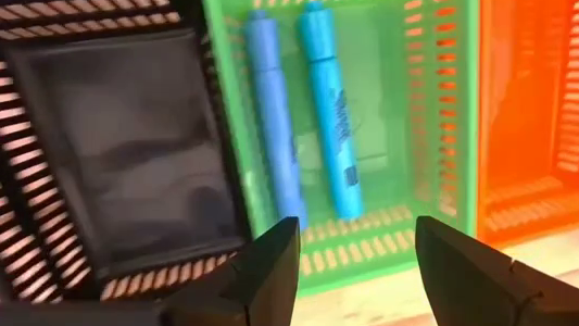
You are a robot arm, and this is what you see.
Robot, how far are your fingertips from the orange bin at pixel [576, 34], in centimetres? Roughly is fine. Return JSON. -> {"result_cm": 21}
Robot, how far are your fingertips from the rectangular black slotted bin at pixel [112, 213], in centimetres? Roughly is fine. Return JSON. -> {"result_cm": 16}
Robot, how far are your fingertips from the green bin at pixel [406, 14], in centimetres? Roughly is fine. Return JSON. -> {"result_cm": 14}
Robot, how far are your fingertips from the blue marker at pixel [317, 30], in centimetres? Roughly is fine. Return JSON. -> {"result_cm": 11}
